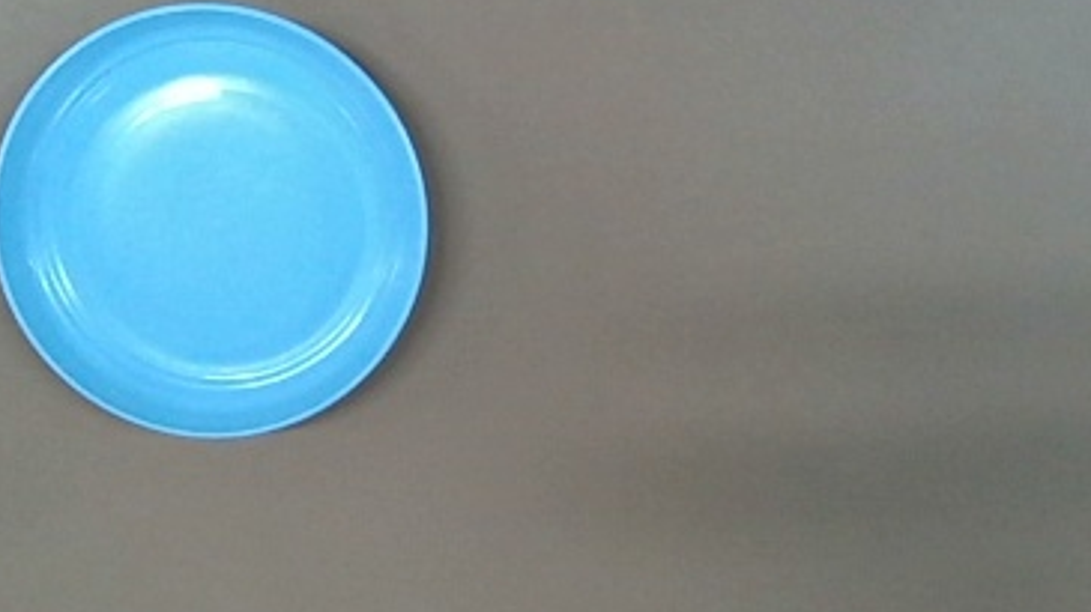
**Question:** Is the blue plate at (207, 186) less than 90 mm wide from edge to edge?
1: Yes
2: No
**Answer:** 2

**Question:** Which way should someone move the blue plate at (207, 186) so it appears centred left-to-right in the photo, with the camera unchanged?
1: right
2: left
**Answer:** 1

